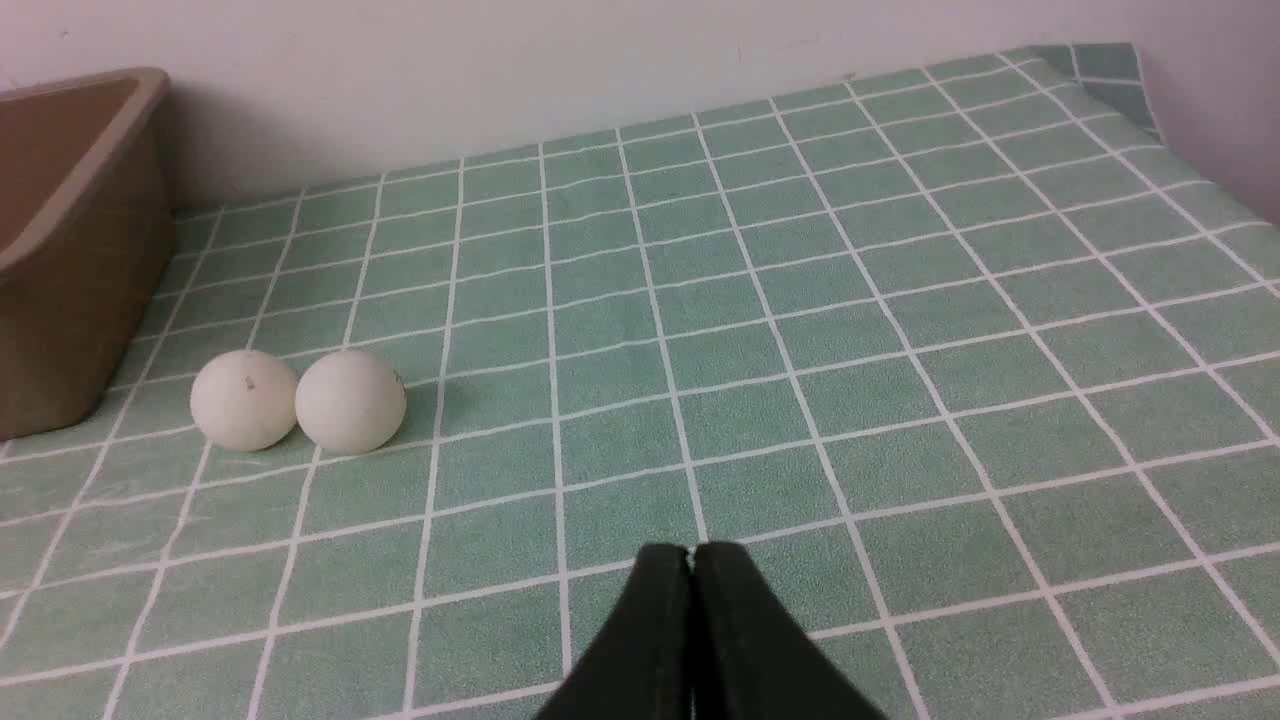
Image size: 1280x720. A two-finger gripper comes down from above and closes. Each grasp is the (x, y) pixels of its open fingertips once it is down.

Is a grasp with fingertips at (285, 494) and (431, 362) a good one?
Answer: Yes

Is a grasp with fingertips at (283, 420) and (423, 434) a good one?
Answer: No

